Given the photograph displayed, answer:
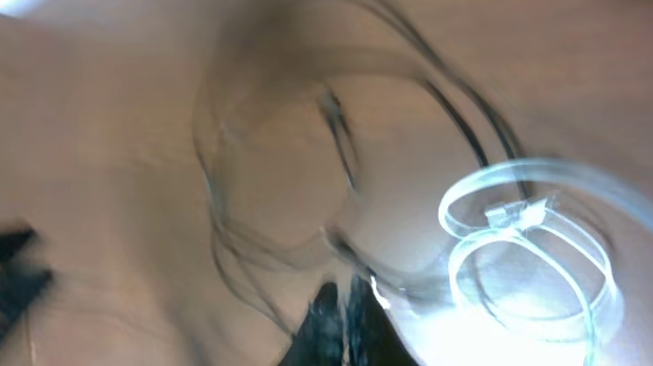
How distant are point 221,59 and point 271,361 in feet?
1.192

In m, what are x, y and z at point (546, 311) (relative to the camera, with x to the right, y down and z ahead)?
(0.165, 0.097, 0.278)

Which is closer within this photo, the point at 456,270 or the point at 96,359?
the point at 456,270

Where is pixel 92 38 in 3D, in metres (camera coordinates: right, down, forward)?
(-0.389, -0.240, 0.629)

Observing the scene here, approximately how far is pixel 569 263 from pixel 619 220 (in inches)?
1.73

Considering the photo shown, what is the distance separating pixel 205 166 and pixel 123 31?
273mm

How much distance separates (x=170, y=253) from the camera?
54.6cm

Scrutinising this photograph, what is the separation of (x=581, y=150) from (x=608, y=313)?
0.114 meters

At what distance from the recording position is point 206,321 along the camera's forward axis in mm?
511

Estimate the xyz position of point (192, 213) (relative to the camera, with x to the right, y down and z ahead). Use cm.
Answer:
(-17.8, 4.0, 50.9)

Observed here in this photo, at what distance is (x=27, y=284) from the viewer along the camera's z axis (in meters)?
0.191

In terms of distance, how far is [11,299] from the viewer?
7.39 inches

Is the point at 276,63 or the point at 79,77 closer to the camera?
the point at 276,63

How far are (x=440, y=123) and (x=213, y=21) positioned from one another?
0.313 m

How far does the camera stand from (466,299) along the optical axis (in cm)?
31.1

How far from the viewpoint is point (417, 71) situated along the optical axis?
319 mm

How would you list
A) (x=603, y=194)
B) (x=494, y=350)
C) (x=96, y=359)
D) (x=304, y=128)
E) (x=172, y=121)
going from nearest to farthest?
(x=603, y=194) < (x=494, y=350) < (x=304, y=128) < (x=172, y=121) < (x=96, y=359)

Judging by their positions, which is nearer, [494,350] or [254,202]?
[494,350]

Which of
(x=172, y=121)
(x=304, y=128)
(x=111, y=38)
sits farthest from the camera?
(x=111, y=38)

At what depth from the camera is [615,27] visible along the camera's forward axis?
239 millimetres

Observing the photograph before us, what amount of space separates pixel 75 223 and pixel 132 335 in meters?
0.247

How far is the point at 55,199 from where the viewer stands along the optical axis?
0.758 m

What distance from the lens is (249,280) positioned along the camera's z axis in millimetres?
457
